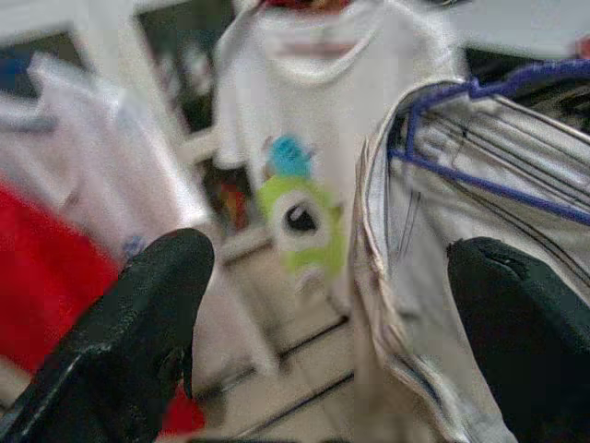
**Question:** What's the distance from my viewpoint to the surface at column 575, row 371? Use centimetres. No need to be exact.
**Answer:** roughly 6 centimetres

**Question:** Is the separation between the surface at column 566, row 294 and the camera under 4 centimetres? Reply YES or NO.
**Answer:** NO

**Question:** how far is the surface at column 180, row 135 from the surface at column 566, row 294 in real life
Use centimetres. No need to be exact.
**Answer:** roughly 98 centimetres

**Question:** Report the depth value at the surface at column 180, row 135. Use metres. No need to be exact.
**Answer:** roughly 0.95 metres

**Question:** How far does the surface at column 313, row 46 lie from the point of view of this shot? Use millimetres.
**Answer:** roughly 513 millimetres

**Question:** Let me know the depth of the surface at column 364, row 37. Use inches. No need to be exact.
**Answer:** roughly 19 inches

